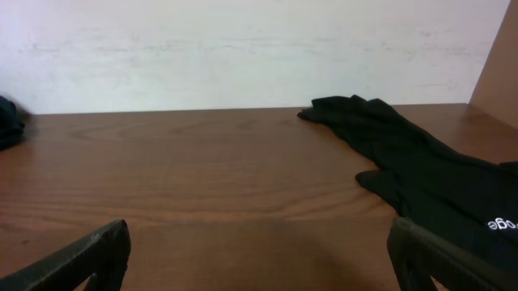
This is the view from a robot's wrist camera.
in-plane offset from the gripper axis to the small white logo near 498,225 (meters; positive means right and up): 0.28, -0.14
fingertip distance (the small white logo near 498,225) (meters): 0.36
